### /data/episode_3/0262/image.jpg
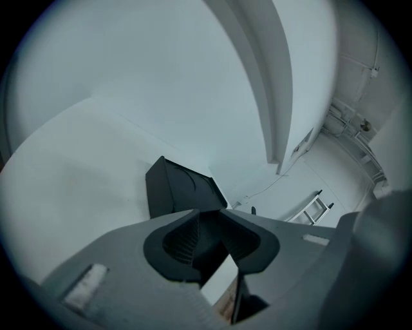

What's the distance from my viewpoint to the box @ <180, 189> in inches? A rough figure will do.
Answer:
around 8 in
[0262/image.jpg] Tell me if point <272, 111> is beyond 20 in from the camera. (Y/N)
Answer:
Y
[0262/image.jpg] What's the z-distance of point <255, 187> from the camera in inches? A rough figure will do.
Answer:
around 75 in
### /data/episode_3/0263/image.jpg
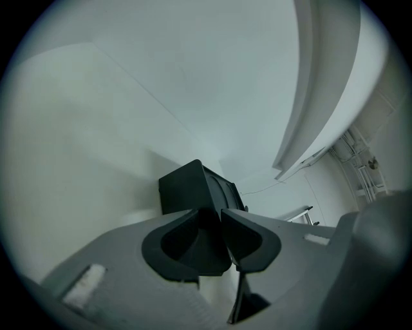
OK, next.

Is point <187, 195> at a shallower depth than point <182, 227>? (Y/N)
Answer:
N
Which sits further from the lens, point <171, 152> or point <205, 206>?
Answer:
point <171, 152>
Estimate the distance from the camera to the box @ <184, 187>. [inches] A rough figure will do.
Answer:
around 5 in
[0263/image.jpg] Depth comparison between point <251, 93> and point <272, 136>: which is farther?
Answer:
point <272, 136>
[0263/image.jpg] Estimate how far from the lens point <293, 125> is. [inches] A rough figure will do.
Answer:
around 21 in
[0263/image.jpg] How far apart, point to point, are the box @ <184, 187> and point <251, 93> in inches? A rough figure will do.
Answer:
around 16 in
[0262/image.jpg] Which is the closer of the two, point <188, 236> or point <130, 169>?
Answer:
point <188, 236>
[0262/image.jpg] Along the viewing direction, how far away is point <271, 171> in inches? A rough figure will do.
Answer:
around 63 in
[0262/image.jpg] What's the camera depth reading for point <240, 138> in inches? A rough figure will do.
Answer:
around 27 in
